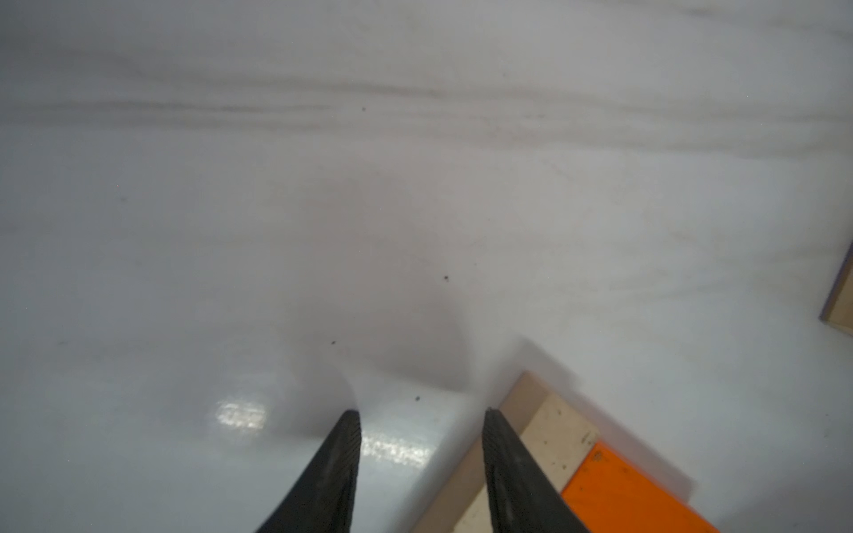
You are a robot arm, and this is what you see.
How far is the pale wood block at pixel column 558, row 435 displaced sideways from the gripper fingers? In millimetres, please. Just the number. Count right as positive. +45
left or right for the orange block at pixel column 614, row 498 right
